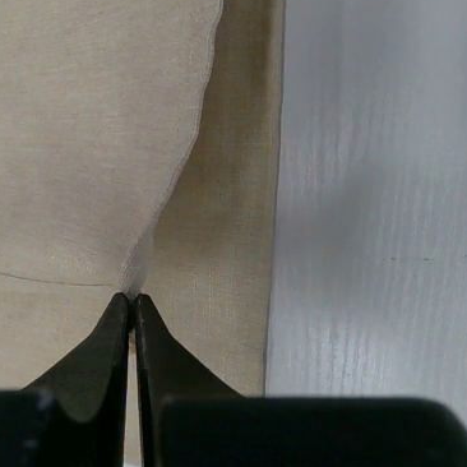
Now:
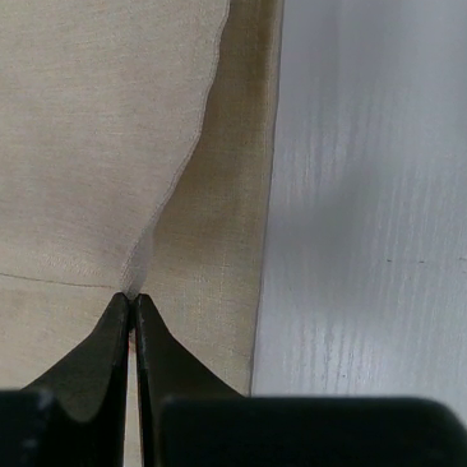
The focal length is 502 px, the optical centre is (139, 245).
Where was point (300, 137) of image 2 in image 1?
[301, 137]
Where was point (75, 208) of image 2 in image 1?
[81, 212]
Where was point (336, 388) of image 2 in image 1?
[341, 387]
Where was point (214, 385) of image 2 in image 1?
on the gripper
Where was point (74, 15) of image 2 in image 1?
[75, 22]
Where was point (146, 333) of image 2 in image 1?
on the gripper
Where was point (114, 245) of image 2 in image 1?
[119, 248]
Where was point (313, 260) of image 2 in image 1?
[317, 260]
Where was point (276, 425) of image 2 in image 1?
on the gripper
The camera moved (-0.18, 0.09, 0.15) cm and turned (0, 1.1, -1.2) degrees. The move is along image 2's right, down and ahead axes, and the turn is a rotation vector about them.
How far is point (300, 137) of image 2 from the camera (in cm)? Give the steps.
In image 1: (301, 137)
Lens distortion: small
Corrected for the turn = (301, 137) rotated by (0, -1.1, 1.2) degrees = (293, 141)
Parallax in x = 293 - 300 = -7 px, too small to triangulate
Estimated depth ≈ 17.4 cm
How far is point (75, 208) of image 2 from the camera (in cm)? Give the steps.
In image 1: (81, 212)
Lens distortion: small
Corrected for the turn = (81, 212) rotated by (0, -1.1, 1.2) degrees = (72, 211)
Parallax in x = 72 - 75 = -3 px, too small to triangulate
Estimated depth ≈ 22.5 cm
